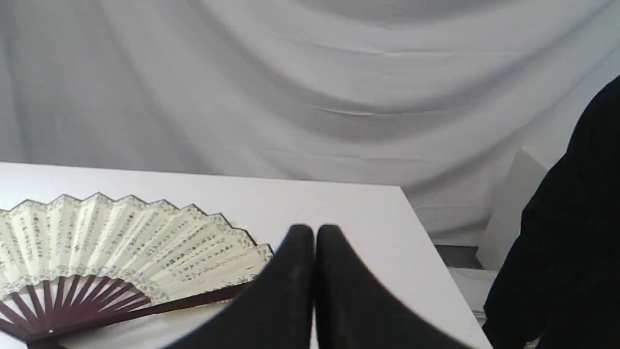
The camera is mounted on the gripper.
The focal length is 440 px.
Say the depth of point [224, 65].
1.57m
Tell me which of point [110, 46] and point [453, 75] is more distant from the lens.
Point [453, 75]
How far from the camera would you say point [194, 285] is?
0.61m
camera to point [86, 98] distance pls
1.55m
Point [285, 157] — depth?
1.76m
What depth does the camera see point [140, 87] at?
1.56m
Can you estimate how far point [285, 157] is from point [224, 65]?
0.43m
